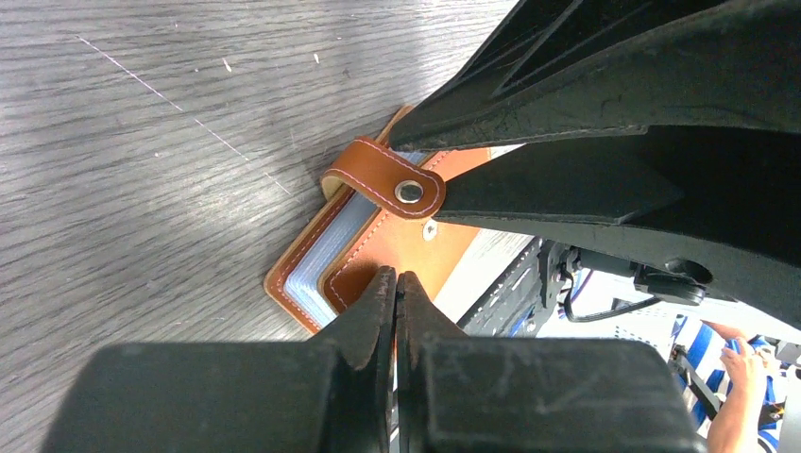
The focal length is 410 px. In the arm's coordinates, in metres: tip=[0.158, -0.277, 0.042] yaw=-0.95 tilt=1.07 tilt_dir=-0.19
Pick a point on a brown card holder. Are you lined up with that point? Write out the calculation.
Brown card holder: at (401, 241)
Where the gripper would land if lowered vertically: (332, 262)
Offset right in the image ≈ 0.006 m
Offset up in the image ≈ 0.012 m
Image right, in the arm's axes = (cos(yaw), sin(yaw)) = (cos(-0.95), sin(-0.95)) = (0.582, -0.813)
Image up, in the arm's axes = (-sin(yaw), cos(yaw)) = (0.813, 0.582)
Move = offset right × image right + offset up × image up = 0.006 × (0.582, -0.813) + 0.012 × (0.813, 0.582) = (0.013, 0.002) m
Target = tip + move = (0.158, -0.277) + (0.013, 0.002) = (0.171, -0.275) m
Distance to move = √(0.013² + 0.002²) = 0.013 m
Lined up (within 0.02 m)? 0.013 < 0.02, so yes
